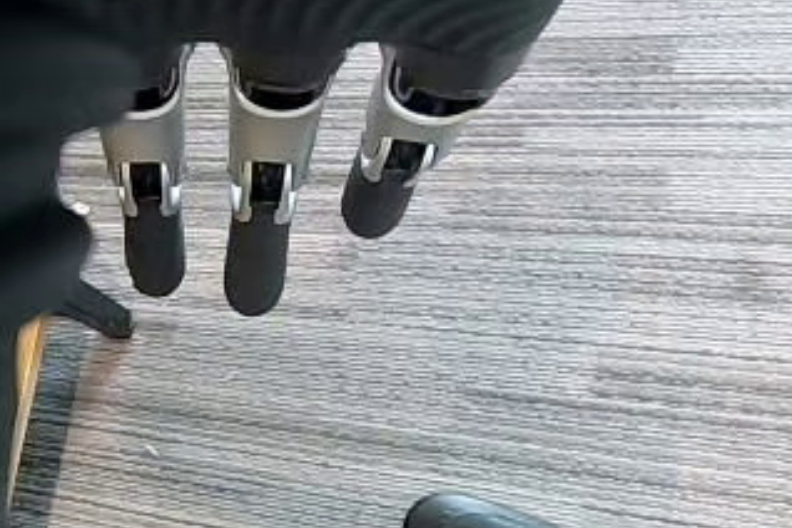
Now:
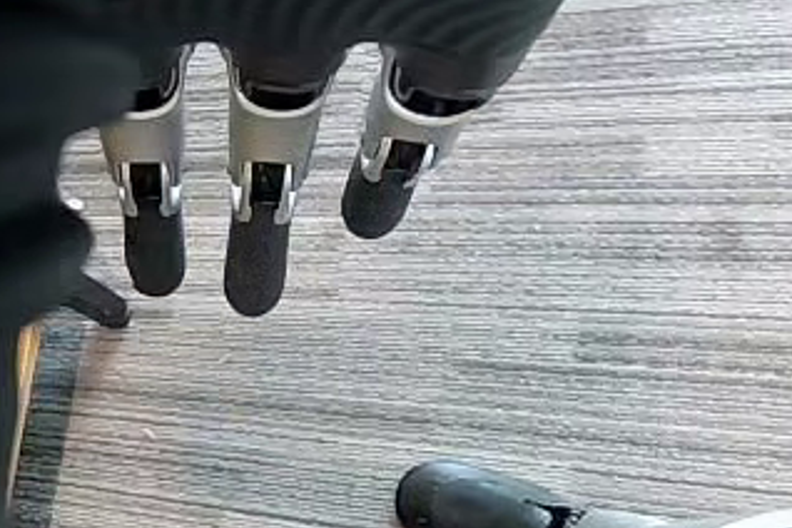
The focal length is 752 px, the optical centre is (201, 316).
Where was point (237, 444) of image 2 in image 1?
[241, 465]
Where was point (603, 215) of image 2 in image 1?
[624, 247]
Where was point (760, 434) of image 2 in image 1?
[776, 480]
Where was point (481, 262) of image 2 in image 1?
[497, 290]
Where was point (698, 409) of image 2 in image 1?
[714, 451]
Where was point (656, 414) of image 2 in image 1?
[671, 454]
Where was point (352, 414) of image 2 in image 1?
[360, 439]
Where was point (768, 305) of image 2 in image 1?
[788, 348]
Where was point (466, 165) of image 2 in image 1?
[485, 189]
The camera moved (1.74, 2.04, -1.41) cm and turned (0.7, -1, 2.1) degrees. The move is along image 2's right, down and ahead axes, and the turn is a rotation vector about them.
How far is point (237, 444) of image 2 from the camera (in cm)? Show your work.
Same point in image 1: (241, 465)
Lens distortion: small
With the camera's turn undone = (241, 465) rotated by (-0.7, 1, -2.1) degrees = (260, 473)
Shift in y = 473 - 444 = 29 px
Pixels from centre = 473 - 316 = 157 px
Depth = (focal length * move down - pixels from centre * move ahead) / shift = (752 * 2.04 - 157 * (-1.41)) / 29 = (1534.08 - (-221.37)) / 29 = 1755.45 / 29 = 60.5 cm
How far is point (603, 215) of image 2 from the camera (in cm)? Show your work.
Same point in image 1: (624, 247)
Lens distortion: small
With the camera's turn undone = (624, 247) rotated by (-0.7, 1, -2.1) degrees = (638, 240)
Shift in x = 638 - 603 = 35 px
Pixels from centre = 638 - 201 = 437 px
Depth = (focal length * move right - pixels from centre * move ahead) / shift = (752 * 1.74 - 437 * (-1.41)) / 35 = (1308.48 - (-616.17)) / 35 = 1924.65 / 35 = 55.0 cm
